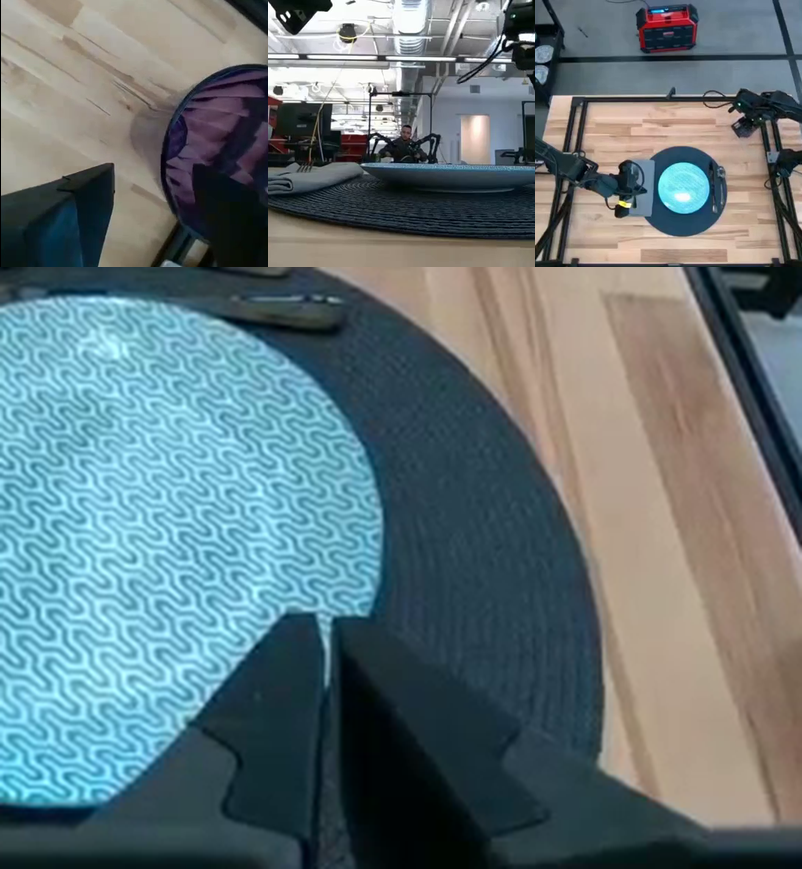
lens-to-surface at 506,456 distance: 38.9 centimetres
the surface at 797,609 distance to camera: 38.6 centimetres
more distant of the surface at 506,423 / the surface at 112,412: the surface at 506,423
